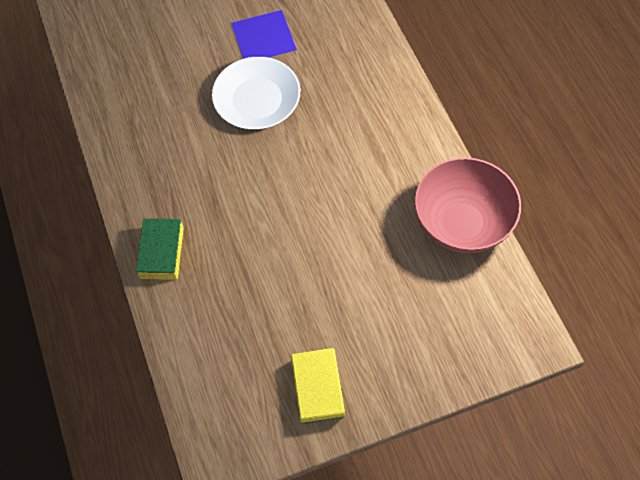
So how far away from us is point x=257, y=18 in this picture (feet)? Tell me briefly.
Approximately 5.7 feet.
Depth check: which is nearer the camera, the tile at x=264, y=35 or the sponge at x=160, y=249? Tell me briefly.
The sponge, it seems.
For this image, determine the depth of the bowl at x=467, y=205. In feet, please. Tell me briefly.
5.0 feet or so.
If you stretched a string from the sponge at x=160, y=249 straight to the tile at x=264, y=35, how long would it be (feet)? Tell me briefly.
About 1.7 feet apart.
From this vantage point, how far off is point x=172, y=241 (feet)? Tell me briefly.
4.8 feet or so.
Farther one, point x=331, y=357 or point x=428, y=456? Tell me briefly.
point x=428, y=456
